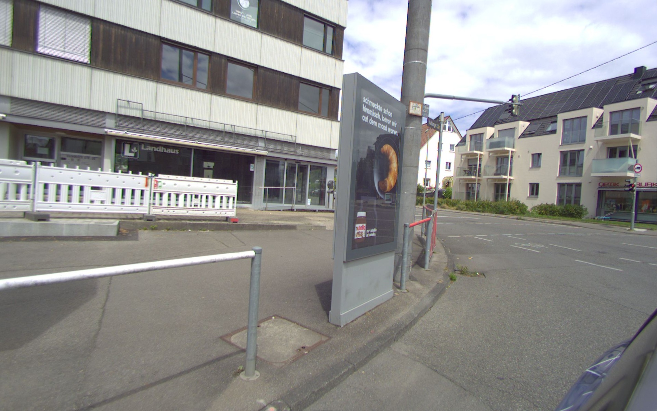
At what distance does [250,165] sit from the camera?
14961 mm

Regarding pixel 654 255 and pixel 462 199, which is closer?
pixel 654 255

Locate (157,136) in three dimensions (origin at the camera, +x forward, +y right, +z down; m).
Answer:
(12.38, -6.08, -2.29)

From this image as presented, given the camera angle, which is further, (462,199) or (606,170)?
(462,199)

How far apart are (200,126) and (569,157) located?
31115 mm

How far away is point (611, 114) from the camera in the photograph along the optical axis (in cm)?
2716

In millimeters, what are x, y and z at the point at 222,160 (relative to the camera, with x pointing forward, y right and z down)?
(21055, -6269, -2423)

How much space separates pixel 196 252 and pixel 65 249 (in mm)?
2135

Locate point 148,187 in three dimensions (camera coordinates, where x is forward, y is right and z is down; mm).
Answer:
(8381, -4330, -331)

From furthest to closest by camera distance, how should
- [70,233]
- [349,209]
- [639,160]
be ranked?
[639,160], [70,233], [349,209]

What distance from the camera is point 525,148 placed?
110 ft

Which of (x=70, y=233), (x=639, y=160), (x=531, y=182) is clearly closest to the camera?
(x=70, y=233)

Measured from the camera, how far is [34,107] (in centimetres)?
1090

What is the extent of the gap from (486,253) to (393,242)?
177 inches

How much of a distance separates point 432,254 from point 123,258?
6.05 metres

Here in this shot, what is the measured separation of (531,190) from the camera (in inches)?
1297

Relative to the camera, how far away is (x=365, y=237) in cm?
397

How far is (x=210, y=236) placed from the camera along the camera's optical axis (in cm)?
783

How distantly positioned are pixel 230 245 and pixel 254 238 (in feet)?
2.95

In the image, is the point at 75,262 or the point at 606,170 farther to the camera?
the point at 606,170

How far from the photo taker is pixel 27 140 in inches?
522

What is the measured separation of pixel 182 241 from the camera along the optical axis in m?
7.09

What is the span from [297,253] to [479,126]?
38.0 m
